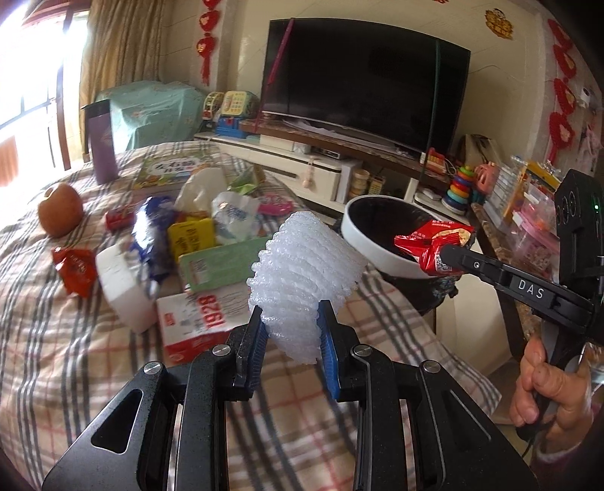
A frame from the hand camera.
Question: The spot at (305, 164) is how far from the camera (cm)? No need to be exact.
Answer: Around 124 cm.

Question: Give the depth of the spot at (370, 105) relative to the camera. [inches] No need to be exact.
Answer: Approximately 42 in.

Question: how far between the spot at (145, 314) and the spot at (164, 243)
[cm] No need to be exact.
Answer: Somewhere around 8 cm.

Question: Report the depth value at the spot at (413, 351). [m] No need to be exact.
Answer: Maybe 0.19 m.

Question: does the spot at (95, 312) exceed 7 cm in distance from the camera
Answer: Yes.

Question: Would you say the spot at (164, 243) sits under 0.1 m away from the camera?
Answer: No.

